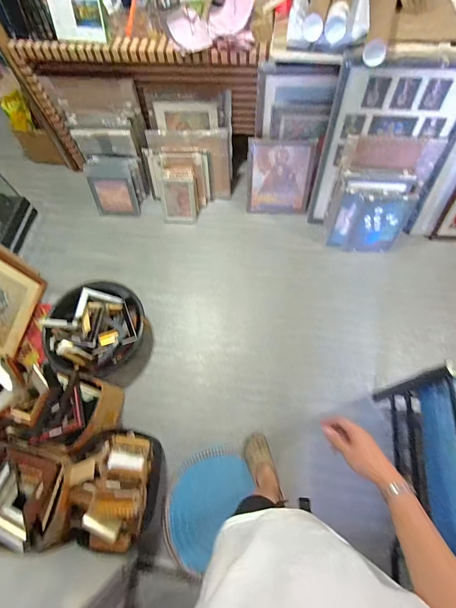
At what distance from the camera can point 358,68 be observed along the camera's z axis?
3.898ft

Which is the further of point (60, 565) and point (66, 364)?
point (66, 364)

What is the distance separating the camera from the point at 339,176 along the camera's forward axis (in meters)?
1.500

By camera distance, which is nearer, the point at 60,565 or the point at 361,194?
the point at 60,565

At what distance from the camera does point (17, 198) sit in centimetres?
171.2

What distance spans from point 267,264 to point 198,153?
71.1 centimetres

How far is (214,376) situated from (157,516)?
1.937 feet

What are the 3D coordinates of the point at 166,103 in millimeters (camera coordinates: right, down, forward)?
(-317, -1035, 1602)

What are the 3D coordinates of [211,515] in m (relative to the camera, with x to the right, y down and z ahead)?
(-0.067, 0.852, 1.253)

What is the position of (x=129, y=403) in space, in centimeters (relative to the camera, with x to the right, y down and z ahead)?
(-44.1, 44.7, 139.9)

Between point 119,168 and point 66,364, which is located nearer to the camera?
point 66,364

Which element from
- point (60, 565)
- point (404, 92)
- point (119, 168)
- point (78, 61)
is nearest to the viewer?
point (60, 565)

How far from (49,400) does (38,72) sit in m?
1.535

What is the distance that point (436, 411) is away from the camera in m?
1.001

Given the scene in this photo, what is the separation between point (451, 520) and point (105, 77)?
2121 millimetres

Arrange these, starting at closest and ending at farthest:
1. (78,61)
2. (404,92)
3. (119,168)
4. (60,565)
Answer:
(60,565) < (404,92) < (78,61) < (119,168)

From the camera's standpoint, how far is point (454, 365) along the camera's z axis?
2.990 ft

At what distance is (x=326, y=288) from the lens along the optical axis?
1.630 m

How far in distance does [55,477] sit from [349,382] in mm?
1239

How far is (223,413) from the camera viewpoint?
4.618ft

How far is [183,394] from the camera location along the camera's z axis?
4.686ft

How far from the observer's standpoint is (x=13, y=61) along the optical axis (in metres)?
1.461

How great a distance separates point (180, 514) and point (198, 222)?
1.384m
